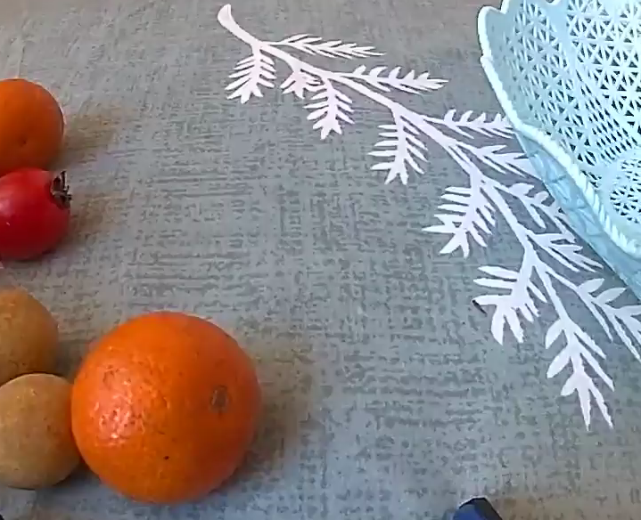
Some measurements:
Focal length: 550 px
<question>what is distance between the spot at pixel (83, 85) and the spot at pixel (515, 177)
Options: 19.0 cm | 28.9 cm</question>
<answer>19.0 cm</answer>
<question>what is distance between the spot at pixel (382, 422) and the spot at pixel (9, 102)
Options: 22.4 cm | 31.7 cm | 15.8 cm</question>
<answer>15.8 cm</answer>
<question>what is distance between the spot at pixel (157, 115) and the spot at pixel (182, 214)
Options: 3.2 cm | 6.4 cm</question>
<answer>6.4 cm</answer>
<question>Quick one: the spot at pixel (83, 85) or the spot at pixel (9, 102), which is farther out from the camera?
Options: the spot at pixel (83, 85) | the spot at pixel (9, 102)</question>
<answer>the spot at pixel (83, 85)</answer>
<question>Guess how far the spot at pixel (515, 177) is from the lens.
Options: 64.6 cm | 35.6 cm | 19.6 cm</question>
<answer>19.6 cm</answer>
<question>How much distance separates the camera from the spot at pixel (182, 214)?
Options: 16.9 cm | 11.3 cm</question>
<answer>16.9 cm</answer>
